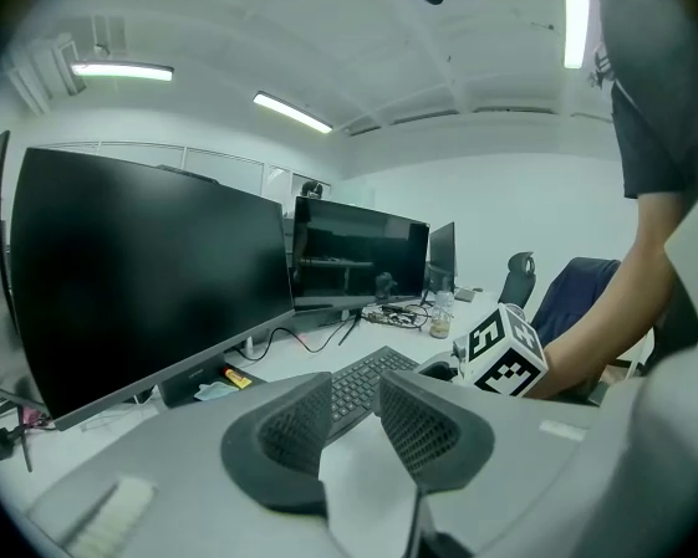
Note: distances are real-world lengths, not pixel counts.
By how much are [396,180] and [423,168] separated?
1.675 feet

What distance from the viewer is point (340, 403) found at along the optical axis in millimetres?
334

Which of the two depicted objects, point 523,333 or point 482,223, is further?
point 482,223

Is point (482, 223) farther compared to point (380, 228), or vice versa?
point (482, 223)

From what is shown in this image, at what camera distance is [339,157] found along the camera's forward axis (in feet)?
11.670

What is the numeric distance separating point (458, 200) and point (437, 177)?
52.8cm

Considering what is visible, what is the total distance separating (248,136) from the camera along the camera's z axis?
229.2cm

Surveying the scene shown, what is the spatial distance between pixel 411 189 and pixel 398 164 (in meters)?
0.566

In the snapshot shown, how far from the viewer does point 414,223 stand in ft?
2.518

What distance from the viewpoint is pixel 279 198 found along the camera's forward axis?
2909 mm

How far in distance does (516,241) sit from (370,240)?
2.456m

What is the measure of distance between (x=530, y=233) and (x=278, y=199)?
3749 mm

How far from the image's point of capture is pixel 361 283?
2.246 ft

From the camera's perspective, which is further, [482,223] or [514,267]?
[482,223]

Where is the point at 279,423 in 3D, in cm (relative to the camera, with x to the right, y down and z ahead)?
(-3.0, 6.2, 6.7)

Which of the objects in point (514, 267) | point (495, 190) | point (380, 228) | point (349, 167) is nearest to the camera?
point (380, 228)

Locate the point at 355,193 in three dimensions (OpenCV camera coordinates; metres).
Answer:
(0.113, -1.696, 3.502)

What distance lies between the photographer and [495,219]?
80.94 inches

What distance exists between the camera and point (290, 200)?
3052 millimetres

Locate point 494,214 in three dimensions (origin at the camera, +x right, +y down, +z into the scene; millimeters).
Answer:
(1957, -883, 2059)

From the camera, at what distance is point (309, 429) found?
0.279 feet

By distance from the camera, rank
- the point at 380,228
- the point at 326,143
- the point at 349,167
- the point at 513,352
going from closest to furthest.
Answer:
the point at 513,352, the point at 380,228, the point at 326,143, the point at 349,167

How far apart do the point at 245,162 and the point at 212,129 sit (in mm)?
705
